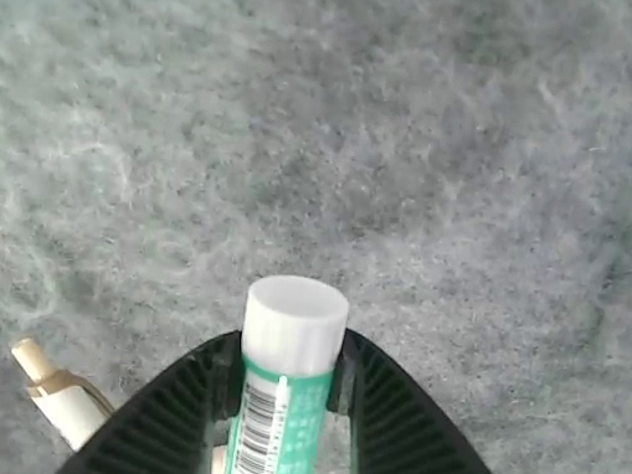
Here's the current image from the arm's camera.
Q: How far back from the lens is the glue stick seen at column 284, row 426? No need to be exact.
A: Roughly 5 inches from the viewpoint.
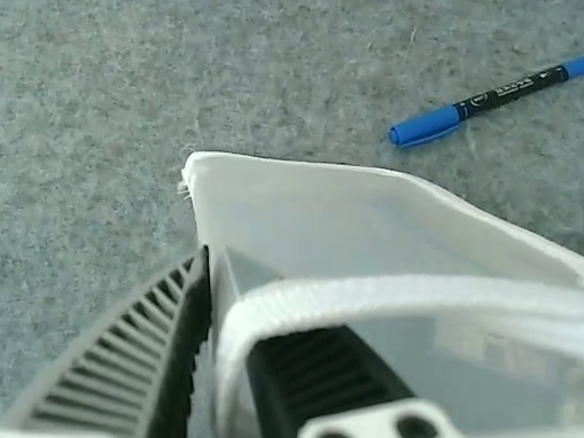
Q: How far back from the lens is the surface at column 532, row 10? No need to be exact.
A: Roughly 12 inches from the viewpoint.
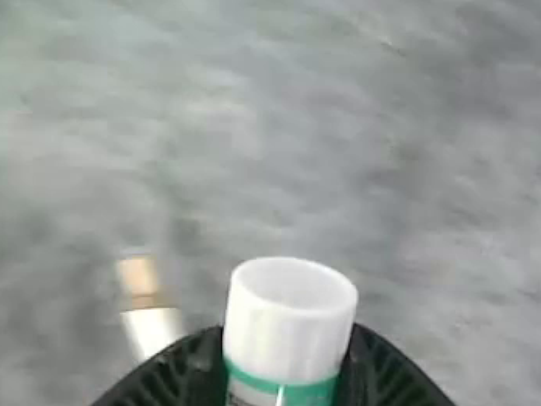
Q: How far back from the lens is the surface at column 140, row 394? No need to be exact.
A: Roughly 4 inches from the viewpoint.
